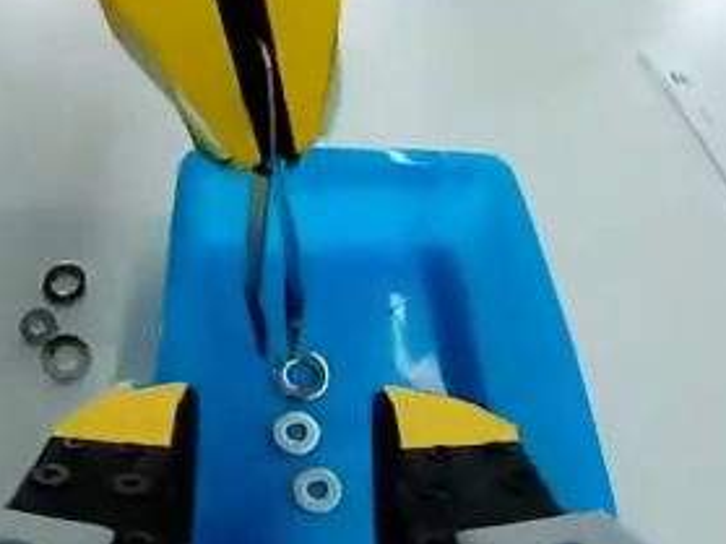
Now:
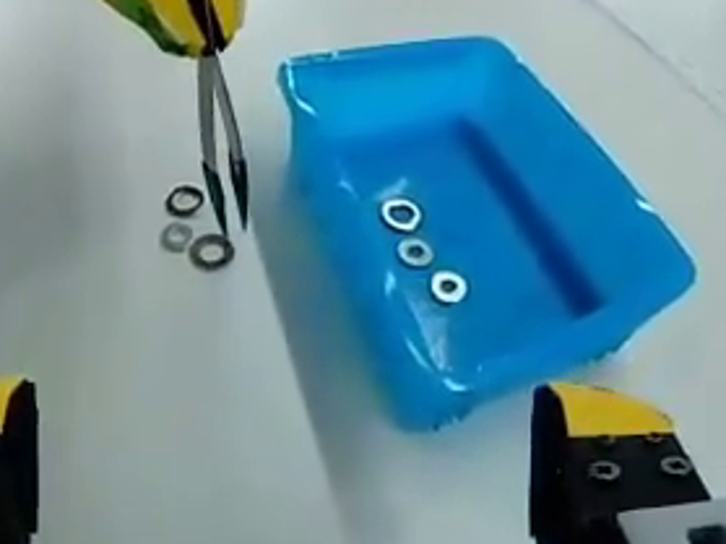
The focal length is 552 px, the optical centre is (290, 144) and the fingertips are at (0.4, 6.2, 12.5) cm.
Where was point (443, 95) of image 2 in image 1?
[426, 219]
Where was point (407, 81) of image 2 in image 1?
[390, 195]
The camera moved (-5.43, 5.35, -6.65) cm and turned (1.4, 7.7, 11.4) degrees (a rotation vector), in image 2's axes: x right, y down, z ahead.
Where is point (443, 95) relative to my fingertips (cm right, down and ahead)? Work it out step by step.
Same point in image 1: (426, 219)
Lens distortion: small
Corrected for the turn = (426, 219) rotated by (-1.4, -7.7, -11.4) degrees = (363, 210)
Shift in y = 210 - 95 = 115 px
Pixels from centre = 210 - 144 = 66 px
Depth = (focal length * move down - pixels from centre * move ahead) / shift = (552 * 5.35 - 66 * (-6.65)) / 115 = (2953.2 - (-438.9)) / 115 = 3392.1 / 115 = 29.5 cm
Right of the camera: about 8.5 cm
Down from the camera: about -2.7 cm
Offset = (right, down, depth) - fingertips = (8.5, -2.7, 29.5) - (0.4, 6.2, 12.5) = (8.1, -8.9, 17.0) cm
Is that point where the fingertips would close? no
